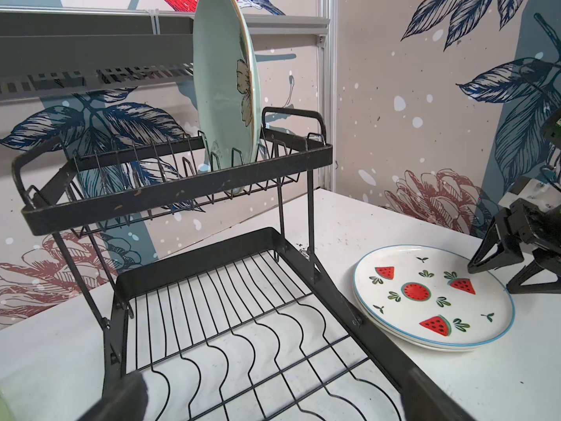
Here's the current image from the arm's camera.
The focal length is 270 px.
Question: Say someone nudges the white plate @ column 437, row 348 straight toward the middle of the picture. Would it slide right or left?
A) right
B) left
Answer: B)

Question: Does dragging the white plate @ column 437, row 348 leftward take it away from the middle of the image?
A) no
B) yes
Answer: A)

